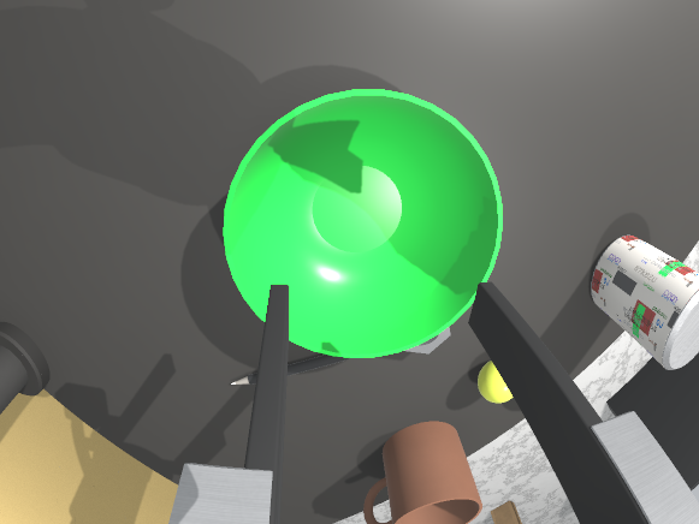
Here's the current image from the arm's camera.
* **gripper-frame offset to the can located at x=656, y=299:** 0.225 metres to the right; 0.035 metres down; 0.035 metres forward.
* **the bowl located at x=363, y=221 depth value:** 0.243 metres.
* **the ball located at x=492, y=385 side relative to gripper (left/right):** Right.
